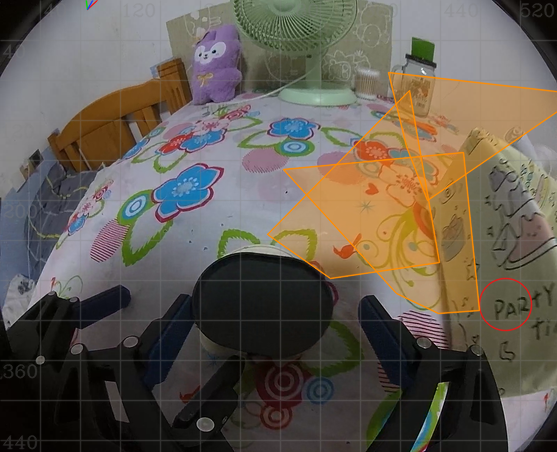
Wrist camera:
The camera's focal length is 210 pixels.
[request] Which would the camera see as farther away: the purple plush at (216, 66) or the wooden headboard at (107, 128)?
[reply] wooden headboard
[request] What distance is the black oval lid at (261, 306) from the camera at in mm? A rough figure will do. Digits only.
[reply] 103
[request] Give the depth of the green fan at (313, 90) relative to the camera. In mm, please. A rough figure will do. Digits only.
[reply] 361
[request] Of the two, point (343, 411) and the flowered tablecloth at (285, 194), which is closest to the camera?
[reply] point (343, 411)
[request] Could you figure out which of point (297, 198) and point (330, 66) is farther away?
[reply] point (330, 66)
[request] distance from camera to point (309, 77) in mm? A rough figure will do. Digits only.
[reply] 356
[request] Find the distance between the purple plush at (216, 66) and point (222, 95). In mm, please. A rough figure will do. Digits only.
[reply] 80
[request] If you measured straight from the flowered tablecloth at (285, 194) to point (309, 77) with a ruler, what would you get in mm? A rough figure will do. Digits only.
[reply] 348
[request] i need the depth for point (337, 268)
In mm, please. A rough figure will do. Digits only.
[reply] 144
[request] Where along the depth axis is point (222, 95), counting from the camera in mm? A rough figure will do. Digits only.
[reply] 410
